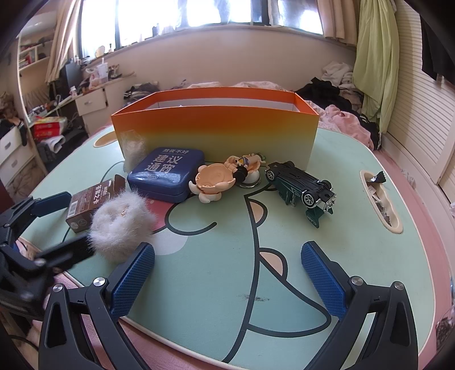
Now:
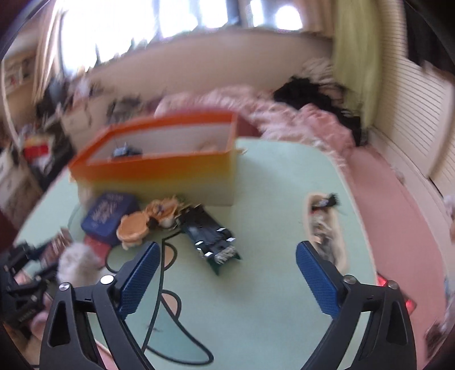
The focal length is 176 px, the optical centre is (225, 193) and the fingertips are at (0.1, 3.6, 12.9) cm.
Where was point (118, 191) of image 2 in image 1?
[179, 147]
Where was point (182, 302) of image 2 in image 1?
[287, 260]
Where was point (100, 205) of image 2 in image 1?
[156, 157]
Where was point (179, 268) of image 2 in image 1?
[273, 223]
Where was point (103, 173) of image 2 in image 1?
[160, 125]
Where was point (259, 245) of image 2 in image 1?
[338, 204]
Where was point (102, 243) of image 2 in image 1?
[156, 201]
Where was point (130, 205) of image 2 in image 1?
[200, 159]
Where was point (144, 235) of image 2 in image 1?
[229, 186]
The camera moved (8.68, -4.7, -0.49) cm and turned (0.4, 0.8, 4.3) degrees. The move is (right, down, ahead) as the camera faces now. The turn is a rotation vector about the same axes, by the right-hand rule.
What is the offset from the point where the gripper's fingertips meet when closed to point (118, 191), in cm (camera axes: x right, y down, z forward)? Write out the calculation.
In image 1: (179, 147)
Lens distortion: too large to triangulate
Estimated depth ≈ 22.0 cm
Right of the camera ≈ -15.4 cm
Down from the camera ≈ -0.3 cm
Offset = (right, down, depth) - fingertips = (-15.4, -0.3, 22.0) - (0.1, 3.6, 12.9) = (-15.5, -3.9, 9.1) cm
Between the fingers? no
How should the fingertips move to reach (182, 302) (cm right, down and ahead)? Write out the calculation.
In image 1: (287, 260)
Lens distortion: too large to triangulate
Estimated depth ≈ 12.9 cm
Right of the camera ≈ -3.7 cm
Down from the camera ≈ 9.6 cm
Offset = (right, down, depth) - fingertips = (-3.7, 9.6, 12.9) - (0.1, 3.6, 12.9) = (-3.8, 6.0, 0.0) cm
Between the fingers? no
